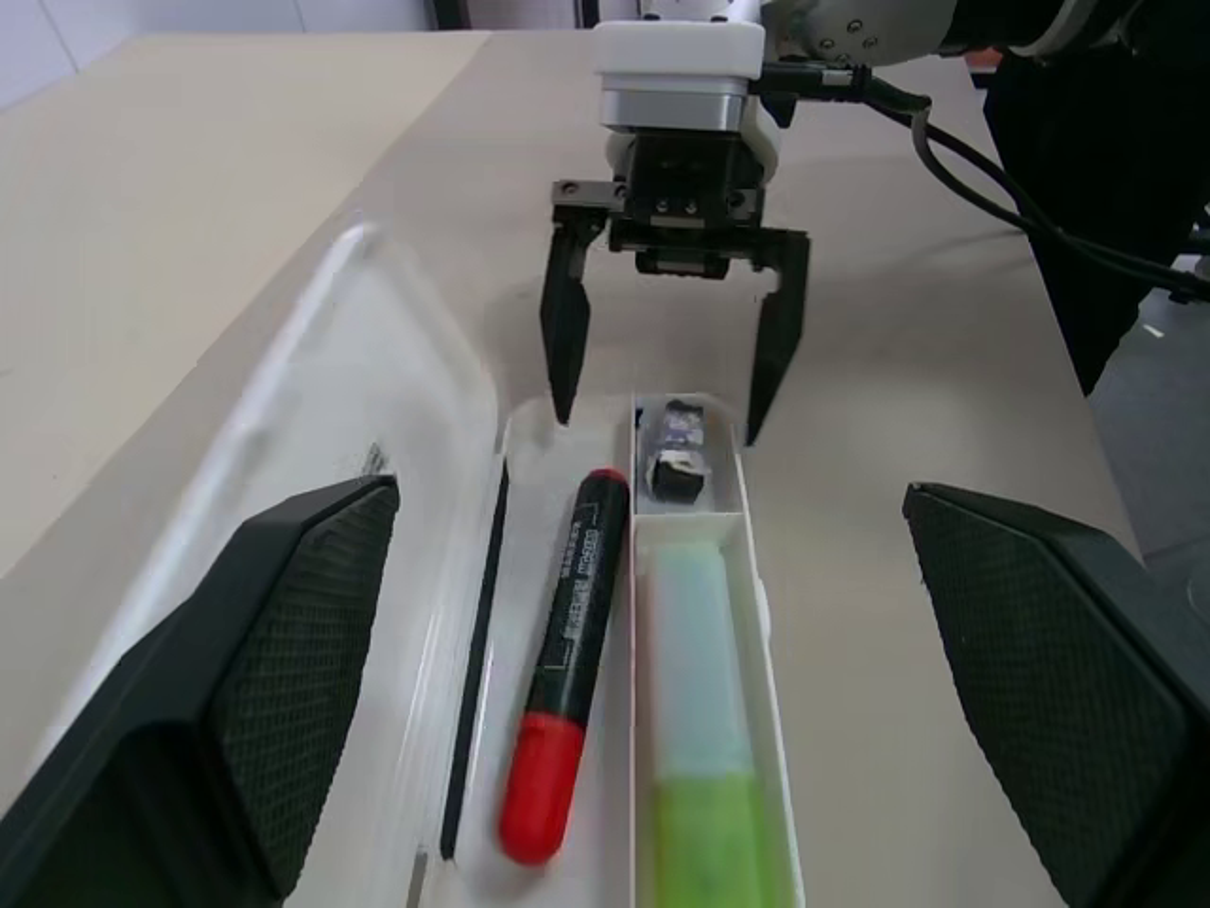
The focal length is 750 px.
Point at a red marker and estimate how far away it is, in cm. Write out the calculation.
Pixel: (549, 751)
Edges: (540, 660), (595, 673)
Apparent size = √((595 − 540)² + (673 − 660)²) = 57 px
Actual size ≈ 1.6 cm
Distance from the camera = focal length × actual size / apparent size = 750 × 1.6 / 57 = 21.1 cm
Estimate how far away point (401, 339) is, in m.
0.243
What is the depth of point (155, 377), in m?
0.360
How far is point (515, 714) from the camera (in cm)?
21.2
